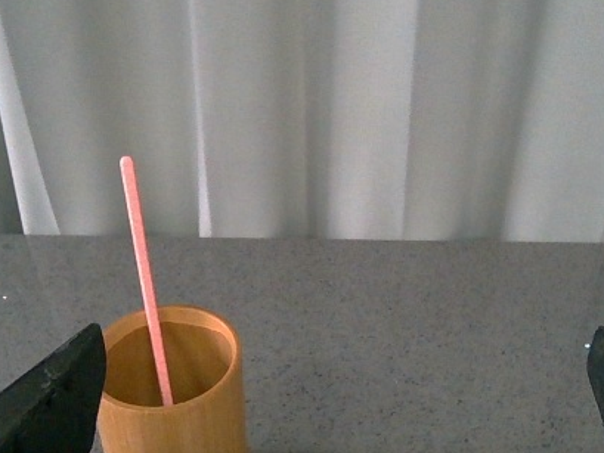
Camera-wise, the holder at (176, 431) or the spot at pixel (291, 416), which is closer? The holder at (176, 431)
Camera-wise, the spot at pixel (219, 242) or the spot at pixel (281, 410), which is closer? The spot at pixel (281, 410)
Camera-wise, the spot at pixel (189, 47) or the spot at pixel (572, 214), which is closer? The spot at pixel (189, 47)
distance camera the spot at pixel (346, 161) ~0.615 m
What's the as-the-crow-flies distance from the spot at pixel (346, 161) to the holder at (176, 431)? ~0.384 m
